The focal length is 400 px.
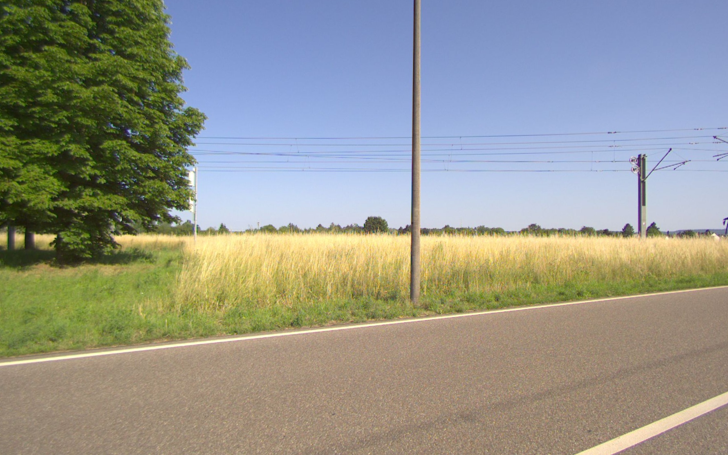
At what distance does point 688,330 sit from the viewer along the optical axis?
6223mm

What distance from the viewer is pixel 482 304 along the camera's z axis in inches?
328

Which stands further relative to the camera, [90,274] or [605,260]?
[605,260]

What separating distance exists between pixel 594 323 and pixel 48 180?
1302 cm

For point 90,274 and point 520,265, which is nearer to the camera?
point 90,274

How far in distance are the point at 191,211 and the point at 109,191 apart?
934 centimetres

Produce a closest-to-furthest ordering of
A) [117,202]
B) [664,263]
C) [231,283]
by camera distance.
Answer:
1. [231,283]
2. [117,202]
3. [664,263]

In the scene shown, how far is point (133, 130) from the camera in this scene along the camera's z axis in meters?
12.0

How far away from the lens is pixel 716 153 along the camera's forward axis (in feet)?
79.4

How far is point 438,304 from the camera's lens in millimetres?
8170

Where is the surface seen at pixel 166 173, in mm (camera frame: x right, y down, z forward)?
(-6777, -1782, 13717)

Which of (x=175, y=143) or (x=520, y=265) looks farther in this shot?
(x=175, y=143)

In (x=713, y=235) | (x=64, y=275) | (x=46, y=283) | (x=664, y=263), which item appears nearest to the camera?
(x=46, y=283)

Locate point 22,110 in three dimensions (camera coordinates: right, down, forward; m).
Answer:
(-9.87, -3.26, 11.55)

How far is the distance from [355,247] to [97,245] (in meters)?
8.31

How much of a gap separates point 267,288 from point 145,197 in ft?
21.3

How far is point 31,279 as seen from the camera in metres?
9.53

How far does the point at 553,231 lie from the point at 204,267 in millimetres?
18682

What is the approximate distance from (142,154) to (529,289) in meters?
10.8

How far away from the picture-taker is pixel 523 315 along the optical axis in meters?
7.11

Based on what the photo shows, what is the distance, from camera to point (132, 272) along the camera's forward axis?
11.2 m

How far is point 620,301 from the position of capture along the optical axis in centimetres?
861

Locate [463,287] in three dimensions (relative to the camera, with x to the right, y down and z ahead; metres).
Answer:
(2.51, 1.46, 10.15)
